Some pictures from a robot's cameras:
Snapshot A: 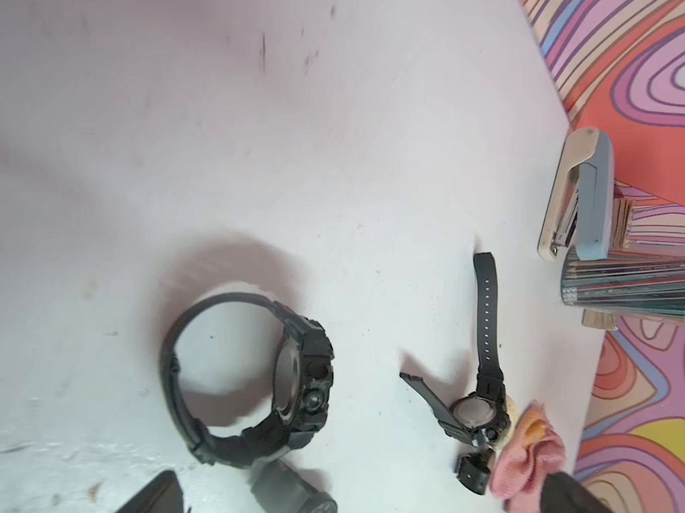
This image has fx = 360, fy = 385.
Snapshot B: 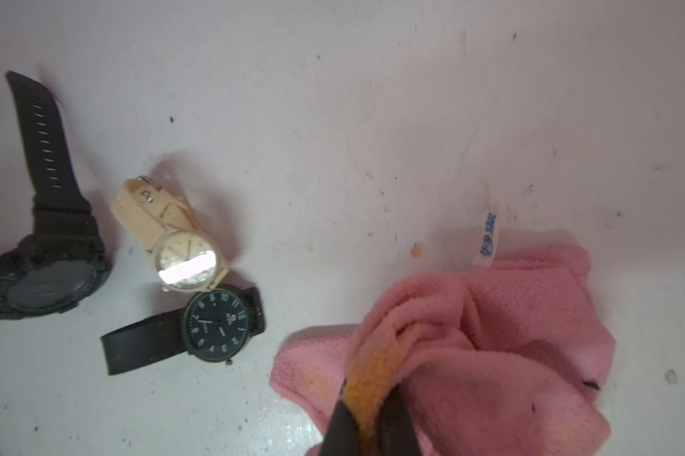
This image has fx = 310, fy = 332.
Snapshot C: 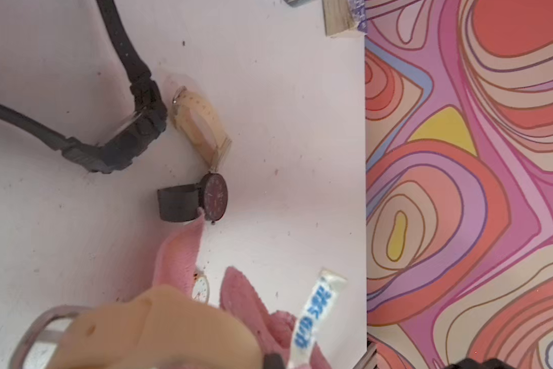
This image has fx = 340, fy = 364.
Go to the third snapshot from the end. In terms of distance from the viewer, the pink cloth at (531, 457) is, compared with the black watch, farther.
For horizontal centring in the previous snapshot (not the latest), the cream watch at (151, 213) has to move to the right.
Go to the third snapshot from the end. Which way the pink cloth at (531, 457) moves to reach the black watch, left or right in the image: left.
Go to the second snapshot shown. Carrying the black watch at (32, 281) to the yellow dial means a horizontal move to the right in the frame.
